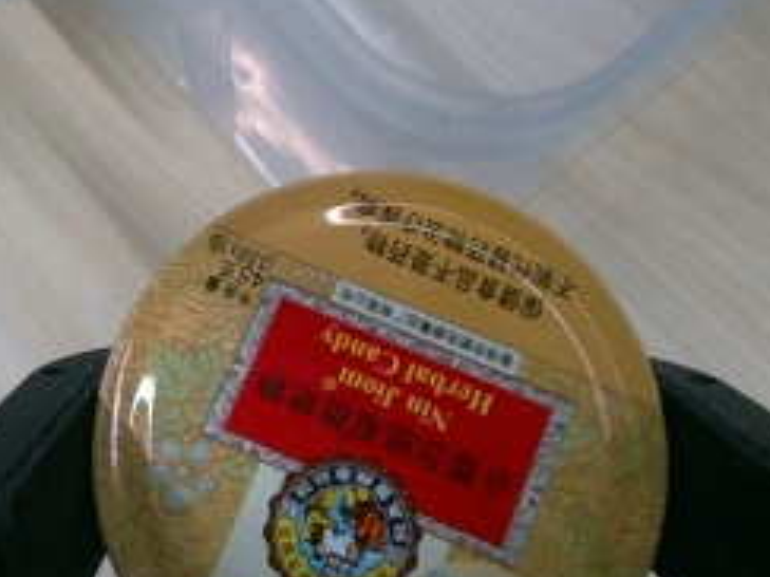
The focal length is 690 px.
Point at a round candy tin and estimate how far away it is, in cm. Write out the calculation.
Pixel: (385, 442)
Opposite edges: (99, 445), (663, 445)
Span in pixels = 663 - 99 = 564 px
True span: about 6.5 cm
Depth = focal length * true span / span in pixels = 690 * 6.5 / 564 = 8.0 cm
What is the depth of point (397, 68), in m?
0.24
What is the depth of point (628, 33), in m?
0.25
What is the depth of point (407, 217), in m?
0.08
